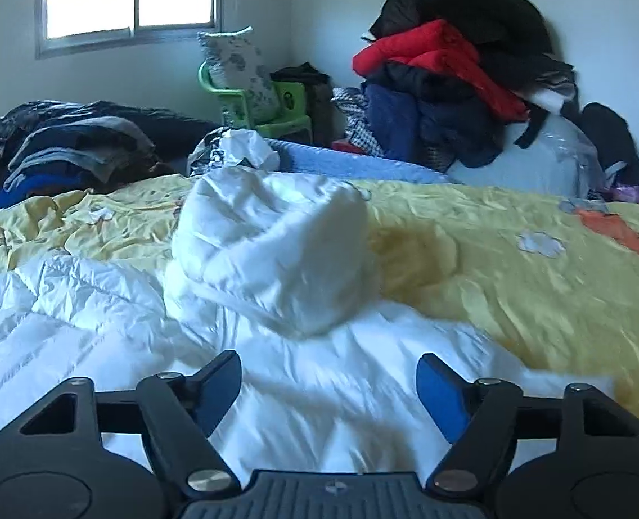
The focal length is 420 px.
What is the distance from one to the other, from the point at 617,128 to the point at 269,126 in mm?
1627

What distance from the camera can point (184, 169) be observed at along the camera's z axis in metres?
0.870

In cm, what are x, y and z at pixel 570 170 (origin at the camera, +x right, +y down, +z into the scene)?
(91.7, -33.0, 131.2)

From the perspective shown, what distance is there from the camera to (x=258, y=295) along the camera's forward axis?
0.832 ft

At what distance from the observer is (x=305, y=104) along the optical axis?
2.266 metres

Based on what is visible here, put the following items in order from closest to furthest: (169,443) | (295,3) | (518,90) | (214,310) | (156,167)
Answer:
(169,443) → (214,310) → (156,167) → (518,90) → (295,3)

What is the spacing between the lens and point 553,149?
134.2 centimetres

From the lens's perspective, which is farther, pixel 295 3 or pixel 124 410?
pixel 295 3

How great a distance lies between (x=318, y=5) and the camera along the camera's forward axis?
7.704 feet

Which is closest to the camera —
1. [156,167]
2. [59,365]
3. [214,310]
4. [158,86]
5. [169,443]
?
[169,443]

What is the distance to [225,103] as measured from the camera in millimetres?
1973

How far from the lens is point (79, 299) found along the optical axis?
11.70 inches

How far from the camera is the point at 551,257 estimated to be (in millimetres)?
425

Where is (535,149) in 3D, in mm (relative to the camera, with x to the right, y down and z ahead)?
(804, -412, 1381)

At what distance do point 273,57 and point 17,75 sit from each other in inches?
64.80

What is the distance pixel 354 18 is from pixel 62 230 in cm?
227.8

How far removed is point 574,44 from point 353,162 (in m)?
1.543

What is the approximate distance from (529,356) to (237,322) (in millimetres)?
222

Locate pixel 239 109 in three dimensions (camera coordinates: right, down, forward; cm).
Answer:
(-39.8, -74.3, 196.0)

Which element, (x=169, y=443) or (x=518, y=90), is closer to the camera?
(x=169, y=443)

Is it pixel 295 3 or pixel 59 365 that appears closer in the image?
pixel 59 365

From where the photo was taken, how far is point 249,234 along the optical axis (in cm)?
27.8

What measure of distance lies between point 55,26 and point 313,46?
1.623m
